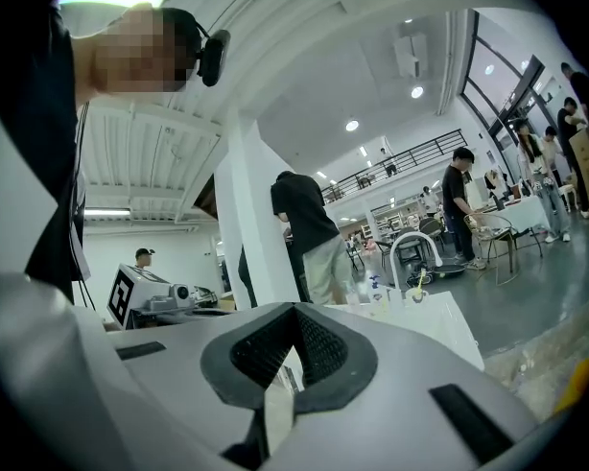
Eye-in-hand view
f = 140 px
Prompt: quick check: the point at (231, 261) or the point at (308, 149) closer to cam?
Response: The point at (231, 261) and the point at (308, 149) differ in depth, and the closer of them is the point at (231, 261).

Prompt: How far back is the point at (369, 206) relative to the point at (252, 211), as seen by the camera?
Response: Seen from the camera, the point at (369, 206) lies further off than the point at (252, 211) by about 4.61 meters.

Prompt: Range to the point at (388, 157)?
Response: Looking through the camera, the point at (388, 157) is about 4.89 meters away.

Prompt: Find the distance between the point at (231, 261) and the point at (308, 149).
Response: The distance of the point at (231, 261) from the point at (308, 149) is about 5.67 meters.

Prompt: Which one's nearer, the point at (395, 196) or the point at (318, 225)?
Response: Between the point at (395, 196) and the point at (318, 225), the one more in the foreground is the point at (318, 225).

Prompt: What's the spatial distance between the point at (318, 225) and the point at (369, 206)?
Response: The distance of the point at (318, 225) from the point at (369, 206) is about 5.50 meters.

